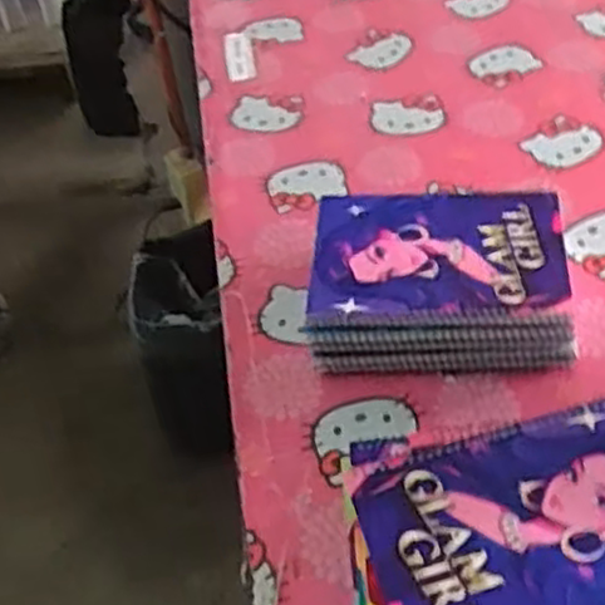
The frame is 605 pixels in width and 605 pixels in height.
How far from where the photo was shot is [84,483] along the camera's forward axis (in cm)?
170.0

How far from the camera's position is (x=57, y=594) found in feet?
5.229

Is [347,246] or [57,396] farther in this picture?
[57,396]

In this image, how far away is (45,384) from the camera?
180.3cm

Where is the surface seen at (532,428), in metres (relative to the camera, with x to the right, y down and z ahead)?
(0.151, 0.082, 0.578)

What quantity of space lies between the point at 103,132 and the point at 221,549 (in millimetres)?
1354

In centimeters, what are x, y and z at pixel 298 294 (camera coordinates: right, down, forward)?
(-0.4, -0.7, 76.6)

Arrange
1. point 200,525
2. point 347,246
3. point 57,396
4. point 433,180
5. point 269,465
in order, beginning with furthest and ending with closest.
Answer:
1. point 57,396
2. point 200,525
3. point 433,180
4. point 347,246
5. point 269,465

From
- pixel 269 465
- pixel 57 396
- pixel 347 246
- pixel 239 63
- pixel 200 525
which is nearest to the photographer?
pixel 269 465

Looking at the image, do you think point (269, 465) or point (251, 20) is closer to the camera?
point (269, 465)

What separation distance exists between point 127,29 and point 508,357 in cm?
167.5

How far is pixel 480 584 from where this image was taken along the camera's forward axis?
1.640 feet

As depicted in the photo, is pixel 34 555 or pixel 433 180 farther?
pixel 34 555

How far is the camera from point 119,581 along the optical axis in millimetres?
1585

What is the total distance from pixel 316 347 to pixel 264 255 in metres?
0.164

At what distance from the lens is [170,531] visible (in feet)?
5.261

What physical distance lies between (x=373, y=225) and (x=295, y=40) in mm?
464

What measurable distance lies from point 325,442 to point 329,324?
0.087m

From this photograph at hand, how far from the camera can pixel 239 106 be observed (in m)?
0.994

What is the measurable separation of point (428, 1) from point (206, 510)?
93.6 centimetres

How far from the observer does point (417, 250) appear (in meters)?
0.712

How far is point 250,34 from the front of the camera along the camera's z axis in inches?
44.30

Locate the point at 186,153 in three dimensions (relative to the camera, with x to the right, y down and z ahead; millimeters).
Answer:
(-209, -268, 1655)
